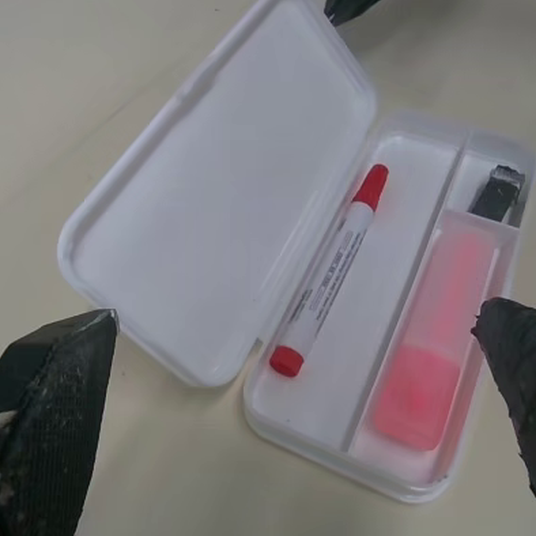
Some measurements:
Prompt: What's the camera depth reading for the red marker near (317,298)?
a: 9 centimeters b: 15 centimeters c: 23 centimeters
Response: c

Prompt: Would the pink highlighter make it through a 5 centimeters-wide passage?
a: Yes b: No
Response: a

Prompt: Say the depth of the pink highlighter.
a: 21 centimeters b: 32 centimeters c: 13 centimeters d: 9 centimeters
Response: a

